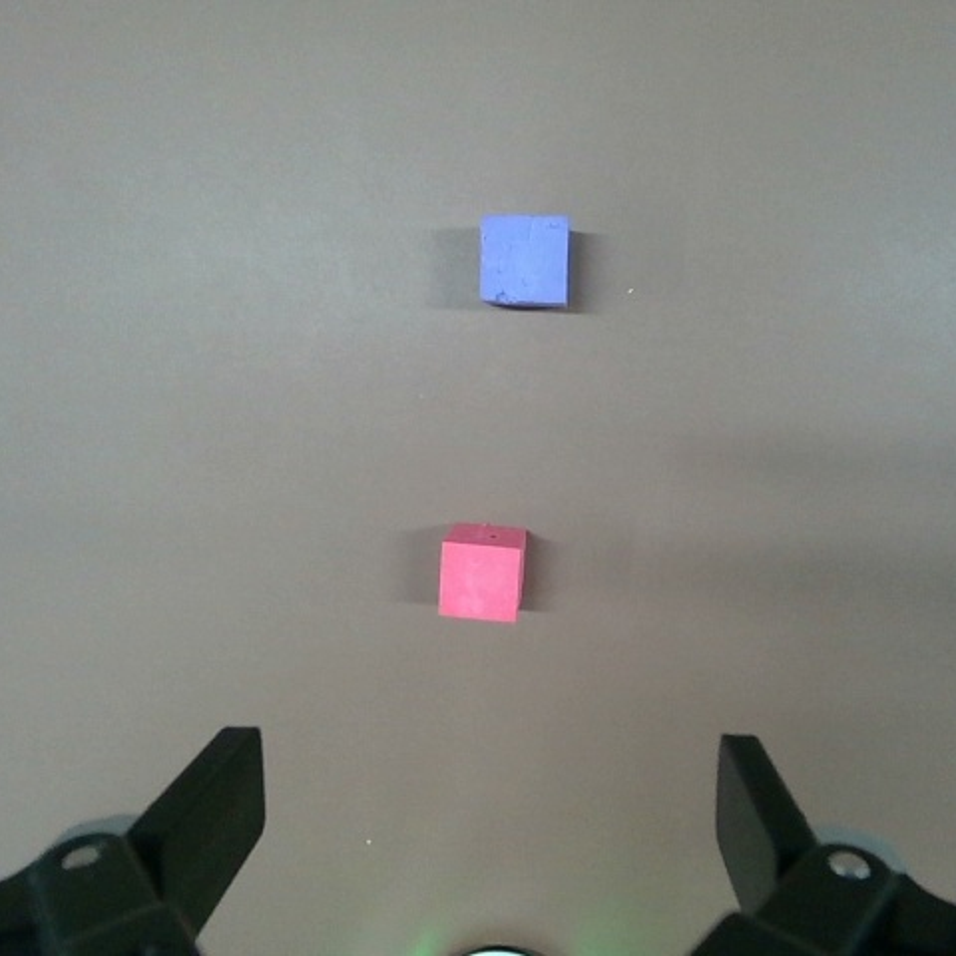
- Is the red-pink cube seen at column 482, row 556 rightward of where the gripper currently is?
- no
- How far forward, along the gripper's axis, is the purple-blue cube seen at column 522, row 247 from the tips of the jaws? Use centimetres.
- about 39.3 cm
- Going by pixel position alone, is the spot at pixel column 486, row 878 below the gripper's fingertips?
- yes
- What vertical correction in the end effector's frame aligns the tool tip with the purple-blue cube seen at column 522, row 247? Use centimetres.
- up 19.5 cm
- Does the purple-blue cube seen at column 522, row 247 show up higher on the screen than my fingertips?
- yes
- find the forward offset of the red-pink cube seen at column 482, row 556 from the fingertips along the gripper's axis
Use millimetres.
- about 416 mm
